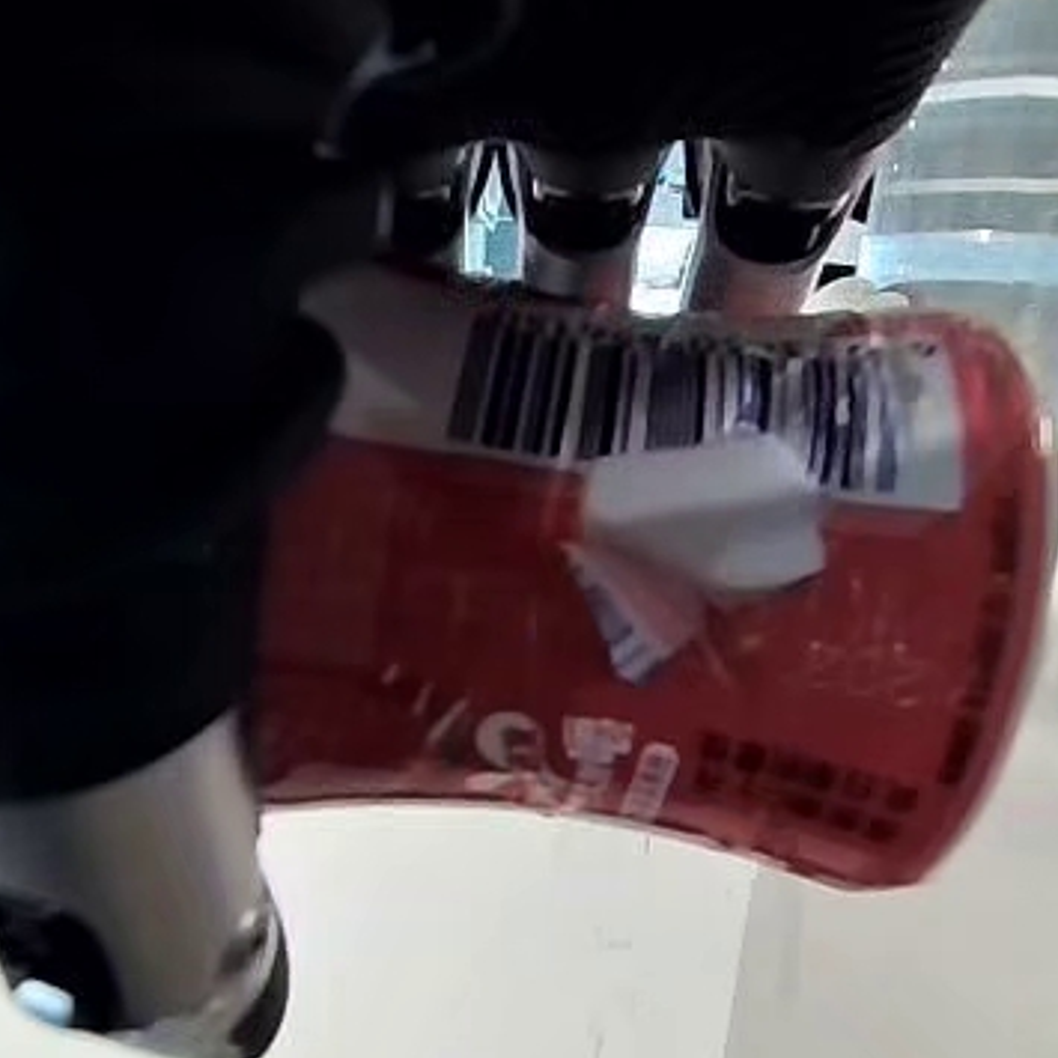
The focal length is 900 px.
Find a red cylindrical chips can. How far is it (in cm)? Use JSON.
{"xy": [821, 722], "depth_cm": 8.7}
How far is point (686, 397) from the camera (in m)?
0.09
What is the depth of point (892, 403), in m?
0.09
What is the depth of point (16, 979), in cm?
7.6
